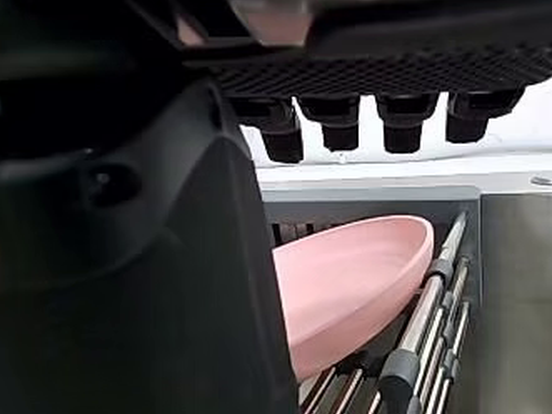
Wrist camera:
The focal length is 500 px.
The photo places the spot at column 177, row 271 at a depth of 5.9cm.
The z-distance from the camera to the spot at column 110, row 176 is 5.5cm.
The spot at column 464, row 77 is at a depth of 7.7cm.
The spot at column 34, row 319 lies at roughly 5.5cm from the camera.
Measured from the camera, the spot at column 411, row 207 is 33.1cm away.
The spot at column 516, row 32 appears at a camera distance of 6.1cm.
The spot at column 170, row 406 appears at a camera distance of 6.0cm.
